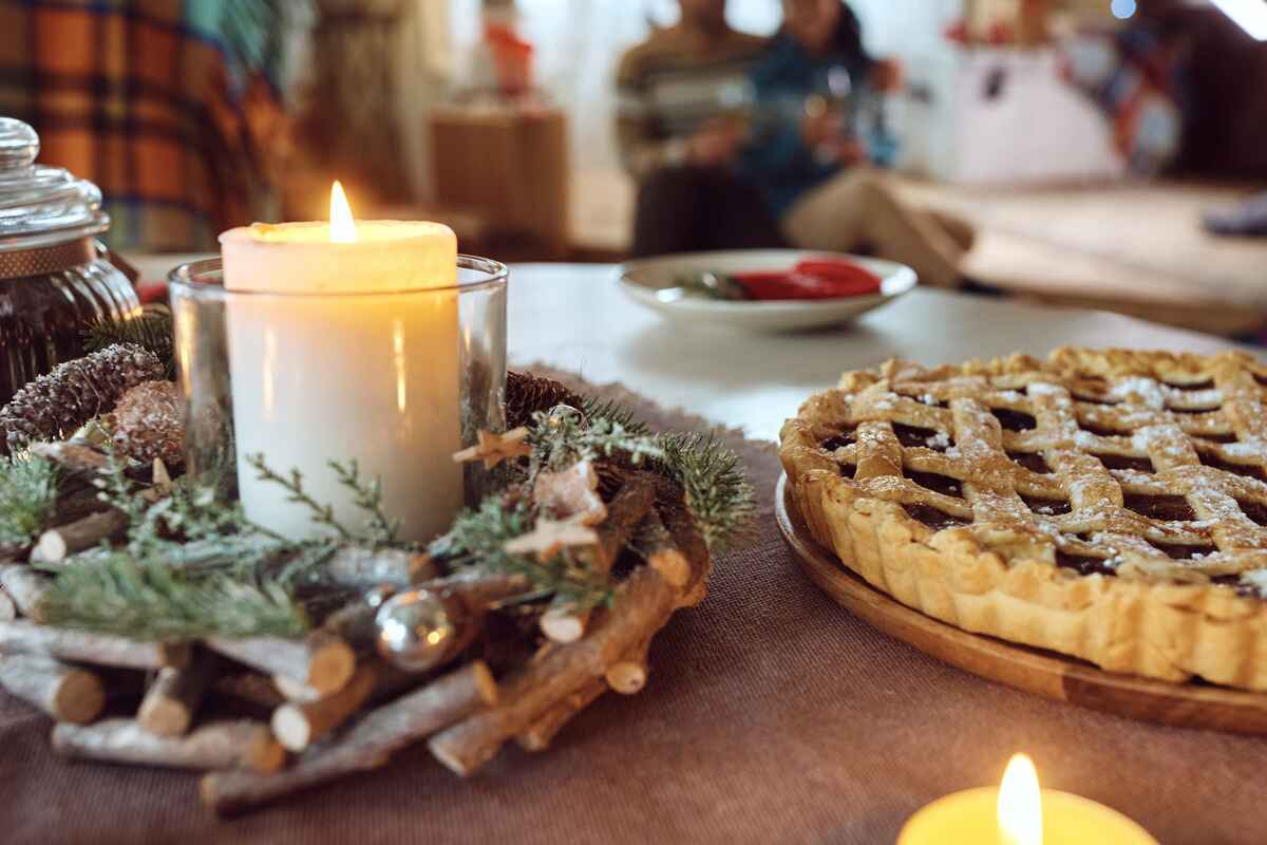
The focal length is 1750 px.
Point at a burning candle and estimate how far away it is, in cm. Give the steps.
Position in the image: (344, 365)
Endpoints: (335, 183), (362, 522)
Size in pixels = sqrt((362 - 335)^2 + (522 - 183)^2) = 340 px
Physical size: about 10.9 cm
Distance = focal length * physical size / size in pixels = 1750 * 10.9 / 340 = 56.1 cm
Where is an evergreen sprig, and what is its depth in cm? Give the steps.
Position in the image: (171, 599)
Endpoints: (50, 592), (303, 609)
Size in pixels = sqrt((303 - 50)^2 + (609 - 592)^2) = 254 px
Physical size: about 7.4 cm
Distance = focal length * physical size / size in pixels = 1750 * 7.4 / 254 = 51.0 cm
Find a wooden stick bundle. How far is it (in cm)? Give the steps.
Position in the image: (361, 742)
Endpoints: (211, 807), (495, 683)
Size in pixels = sqrt((495 - 211)^2 + (807 - 683)^2) = 310 px
Physical size: about 9.0 cm
Distance = focal length * physical size / size in pixels = 1750 * 9.0 / 310 = 50.8 cm
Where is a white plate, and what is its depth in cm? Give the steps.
Position in the image: (755, 313)
Endpoints: (621, 287), (912, 287)
Size in pixels = 912 - 621 = 291 px
Physical size: about 17.9 cm
Distance = focal length * physical size / size in pixels = 1750 * 17.9 / 291 = 107.6 cm
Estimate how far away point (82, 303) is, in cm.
71.1
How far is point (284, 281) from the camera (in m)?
0.555
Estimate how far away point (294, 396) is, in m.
0.560
